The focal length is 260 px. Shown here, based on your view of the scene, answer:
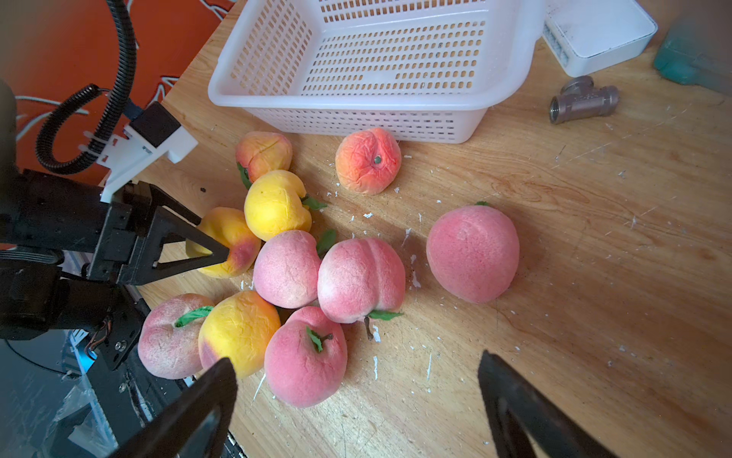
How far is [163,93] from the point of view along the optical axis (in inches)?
23.98

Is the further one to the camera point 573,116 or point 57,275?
point 57,275

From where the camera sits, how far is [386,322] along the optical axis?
10.28 inches

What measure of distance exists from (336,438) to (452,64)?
41.7 cm

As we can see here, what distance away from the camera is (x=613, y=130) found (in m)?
0.249

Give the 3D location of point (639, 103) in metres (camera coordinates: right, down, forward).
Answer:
(0.274, -0.109, 0.249)

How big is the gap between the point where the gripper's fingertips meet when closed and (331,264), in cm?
12.7

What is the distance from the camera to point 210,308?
28.0cm

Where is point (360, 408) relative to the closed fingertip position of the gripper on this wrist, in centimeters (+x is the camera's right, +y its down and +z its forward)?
(0.1, 11.3, 14.9)

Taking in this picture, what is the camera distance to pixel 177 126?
0.757 ft

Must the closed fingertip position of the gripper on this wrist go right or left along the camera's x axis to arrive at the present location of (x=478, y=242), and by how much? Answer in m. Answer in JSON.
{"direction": "right", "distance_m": 0.090}

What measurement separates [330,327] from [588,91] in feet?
1.053

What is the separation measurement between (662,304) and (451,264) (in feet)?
0.542

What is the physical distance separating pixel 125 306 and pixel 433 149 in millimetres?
491

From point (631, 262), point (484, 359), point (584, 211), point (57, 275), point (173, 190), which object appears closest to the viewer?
point (484, 359)

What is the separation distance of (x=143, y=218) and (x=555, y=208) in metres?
0.390

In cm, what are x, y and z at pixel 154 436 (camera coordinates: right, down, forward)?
(-5.0, 4.9, 6.3)

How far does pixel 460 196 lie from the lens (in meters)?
0.279

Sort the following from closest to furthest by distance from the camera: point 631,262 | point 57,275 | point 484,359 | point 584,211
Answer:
point 484,359, point 631,262, point 584,211, point 57,275

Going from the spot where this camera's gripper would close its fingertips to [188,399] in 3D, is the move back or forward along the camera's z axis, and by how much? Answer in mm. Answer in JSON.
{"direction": "back", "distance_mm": 21}

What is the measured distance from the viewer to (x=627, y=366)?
7.63 inches

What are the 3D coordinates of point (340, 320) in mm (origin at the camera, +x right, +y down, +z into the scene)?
(-15, 77, 218)

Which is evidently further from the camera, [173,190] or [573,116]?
[173,190]

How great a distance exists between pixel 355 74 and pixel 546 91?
246 millimetres

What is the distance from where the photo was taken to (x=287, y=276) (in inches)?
9.24

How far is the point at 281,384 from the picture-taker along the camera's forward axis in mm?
206

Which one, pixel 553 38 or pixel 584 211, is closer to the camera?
pixel 584 211
